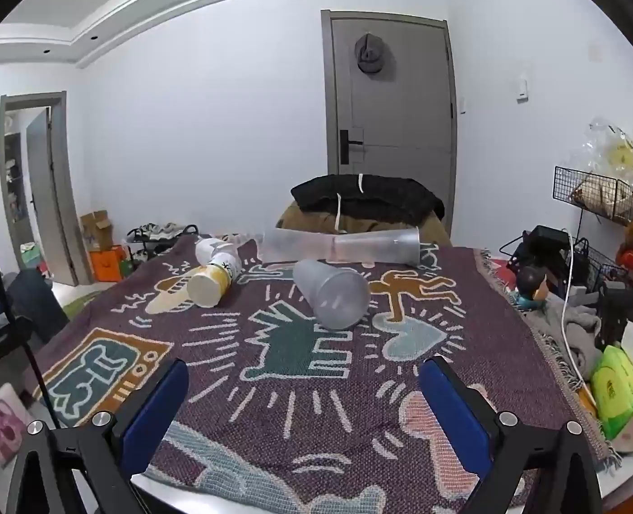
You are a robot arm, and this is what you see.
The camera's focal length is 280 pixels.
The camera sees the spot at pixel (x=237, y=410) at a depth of 25.1 centimetres.
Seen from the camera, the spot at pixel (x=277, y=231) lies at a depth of 61.1 centimetres.
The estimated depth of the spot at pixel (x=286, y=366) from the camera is 31.7 centimetres.
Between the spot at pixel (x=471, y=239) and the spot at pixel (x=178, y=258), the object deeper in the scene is the spot at pixel (x=471, y=239).
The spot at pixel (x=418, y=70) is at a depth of 149.8 centimetres.
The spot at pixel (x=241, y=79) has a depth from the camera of 164.1 centimetres.
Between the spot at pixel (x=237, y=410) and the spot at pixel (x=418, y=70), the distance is 207.0 centimetres.
